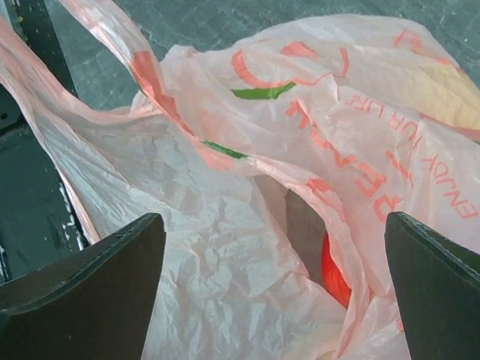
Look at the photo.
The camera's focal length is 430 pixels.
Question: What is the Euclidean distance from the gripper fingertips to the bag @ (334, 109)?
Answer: 10 cm.

